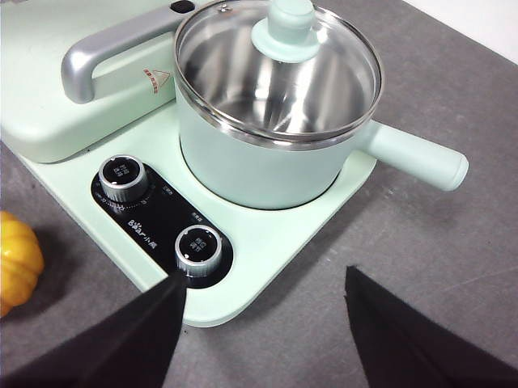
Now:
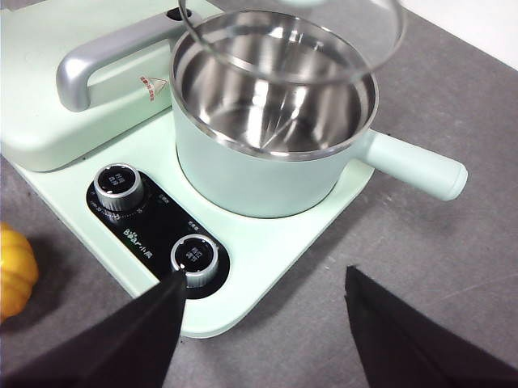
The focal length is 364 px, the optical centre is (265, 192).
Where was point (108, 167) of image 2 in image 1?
[113, 159]
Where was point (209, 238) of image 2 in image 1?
[212, 229]
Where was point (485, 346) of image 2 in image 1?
[485, 337]
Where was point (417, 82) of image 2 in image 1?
[418, 77]
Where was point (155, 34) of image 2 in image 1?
[159, 26]
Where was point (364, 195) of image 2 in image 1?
[366, 188]
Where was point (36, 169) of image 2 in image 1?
[41, 160]
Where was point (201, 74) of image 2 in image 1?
[205, 65]
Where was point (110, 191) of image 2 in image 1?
[114, 183]
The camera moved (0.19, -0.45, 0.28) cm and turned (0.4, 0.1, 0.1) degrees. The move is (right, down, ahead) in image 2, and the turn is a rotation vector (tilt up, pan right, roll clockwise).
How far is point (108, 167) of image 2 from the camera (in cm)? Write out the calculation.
Match in image 1: (113, 159)
Lens distortion: small
Corrected for the turn = (113, 159) rotated by (-0.4, -0.1, -0.1) degrees = (112, 162)
Disparity in y = 162 - 167 = -5 px, too small to triangulate
Depth by eye ≈ 28.2 cm
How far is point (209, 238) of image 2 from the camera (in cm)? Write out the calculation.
Match in image 1: (212, 229)
Lens distortion: small
Corrected for the turn = (212, 229) rotated by (-0.4, -0.1, -0.1) degrees = (211, 232)
Disparity in y = 232 - 238 = -6 px, too small to triangulate
Depth by eye ≈ 26.7 cm
